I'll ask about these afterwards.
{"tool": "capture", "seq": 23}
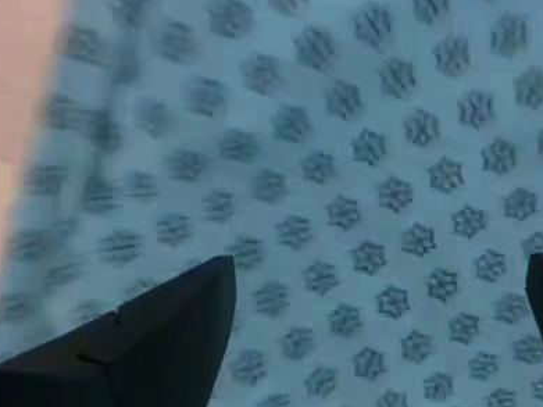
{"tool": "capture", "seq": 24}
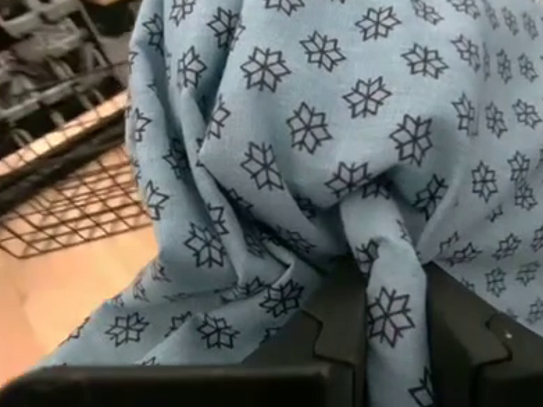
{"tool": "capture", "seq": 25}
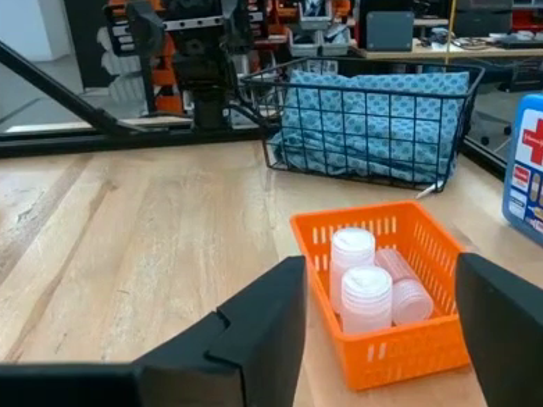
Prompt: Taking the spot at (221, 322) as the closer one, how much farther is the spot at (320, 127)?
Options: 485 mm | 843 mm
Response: 485 mm

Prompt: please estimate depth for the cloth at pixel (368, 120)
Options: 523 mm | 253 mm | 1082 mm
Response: 523 mm

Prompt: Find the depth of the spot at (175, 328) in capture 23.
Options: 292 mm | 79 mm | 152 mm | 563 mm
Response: 79 mm

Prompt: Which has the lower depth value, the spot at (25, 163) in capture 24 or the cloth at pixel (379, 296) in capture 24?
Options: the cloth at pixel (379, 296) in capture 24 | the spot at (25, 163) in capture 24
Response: the cloth at pixel (379, 296) in capture 24

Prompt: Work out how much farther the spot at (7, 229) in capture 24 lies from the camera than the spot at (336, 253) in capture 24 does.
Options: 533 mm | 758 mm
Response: 533 mm

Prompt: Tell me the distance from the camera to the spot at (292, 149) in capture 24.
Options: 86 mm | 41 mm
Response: 86 mm

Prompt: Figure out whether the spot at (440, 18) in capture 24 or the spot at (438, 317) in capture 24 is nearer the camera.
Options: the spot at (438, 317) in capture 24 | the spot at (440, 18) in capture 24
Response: the spot at (438, 317) in capture 24

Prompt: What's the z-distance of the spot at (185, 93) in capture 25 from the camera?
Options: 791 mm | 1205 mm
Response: 791 mm

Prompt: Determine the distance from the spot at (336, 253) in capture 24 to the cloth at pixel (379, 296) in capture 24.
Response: 15 mm

